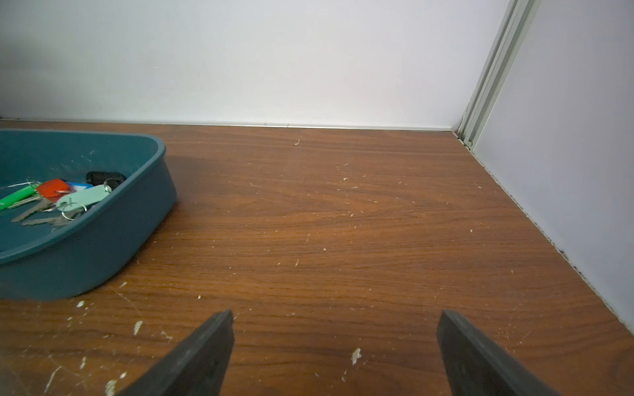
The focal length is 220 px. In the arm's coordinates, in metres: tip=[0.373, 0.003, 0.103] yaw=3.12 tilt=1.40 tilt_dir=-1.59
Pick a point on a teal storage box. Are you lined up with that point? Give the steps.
Teal storage box: pixel (73, 252)
Going straight down, the gripper lands at: (325, 394)
Gap right in the picture: about -0.191 m
Gap up in the picture: about 0.065 m
Picture right, in the arm's axes = (cos(yaw), sin(yaw)) = (cos(3.12), sin(3.12)) = (-1.000, 0.022)
Picture up, in the arm's axes = (-sin(yaw), cos(yaw)) = (-0.022, -1.000)
Move = gap right * picture right + gap up * picture up = -0.191 * (-1.000, 0.022) + 0.065 * (-0.022, -1.000) = (0.190, -0.069) m
New position = tip + move = (0.373, 0.003) + (0.190, -0.069) = (0.563, -0.066) m
Distance to move = sqrt(0.190^2 + (-0.069)^2) = 0.202 m
Lined up (within 0.02 m)? 0.202 >= 0.02, so no
